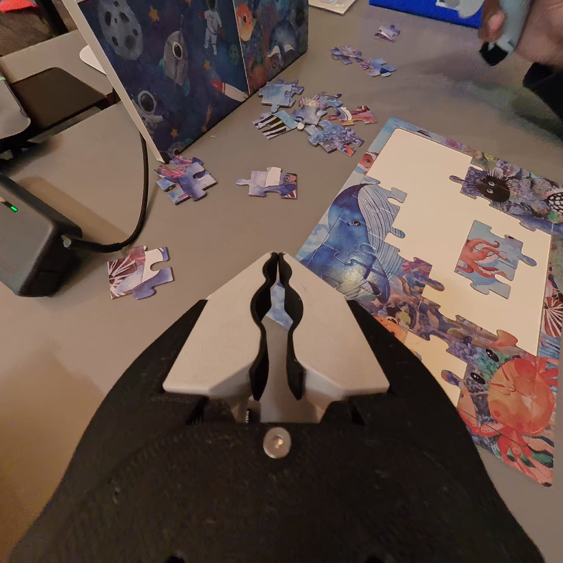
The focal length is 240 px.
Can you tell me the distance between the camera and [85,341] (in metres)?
0.169

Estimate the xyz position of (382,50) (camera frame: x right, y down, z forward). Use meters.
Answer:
(0.158, -0.362, 0.370)

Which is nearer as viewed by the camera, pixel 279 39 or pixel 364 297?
pixel 364 297

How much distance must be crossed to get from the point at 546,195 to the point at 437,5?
1.372 ft

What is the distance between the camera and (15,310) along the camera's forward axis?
0.572ft

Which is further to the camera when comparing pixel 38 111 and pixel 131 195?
pixel 38 111

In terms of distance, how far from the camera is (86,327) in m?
0.172

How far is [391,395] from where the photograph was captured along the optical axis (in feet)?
0.208

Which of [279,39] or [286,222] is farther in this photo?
[279,39]

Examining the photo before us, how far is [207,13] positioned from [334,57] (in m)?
0.221

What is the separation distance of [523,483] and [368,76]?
1.516 ft

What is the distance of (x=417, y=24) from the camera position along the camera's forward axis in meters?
0.415

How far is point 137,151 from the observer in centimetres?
24.9

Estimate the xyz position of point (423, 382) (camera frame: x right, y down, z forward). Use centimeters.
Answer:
(4.0, 2.8, 6.6)

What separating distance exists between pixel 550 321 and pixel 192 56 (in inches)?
15.37

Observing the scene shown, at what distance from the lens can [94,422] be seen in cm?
5.7

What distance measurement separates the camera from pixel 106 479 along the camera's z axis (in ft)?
0.153

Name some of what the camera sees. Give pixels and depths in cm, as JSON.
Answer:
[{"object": "picture box", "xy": [188, 61], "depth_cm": 21.8}, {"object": "black power box", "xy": [27, 249], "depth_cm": 16.1}, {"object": "puzzle board", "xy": [442, 188], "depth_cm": 25.2}]
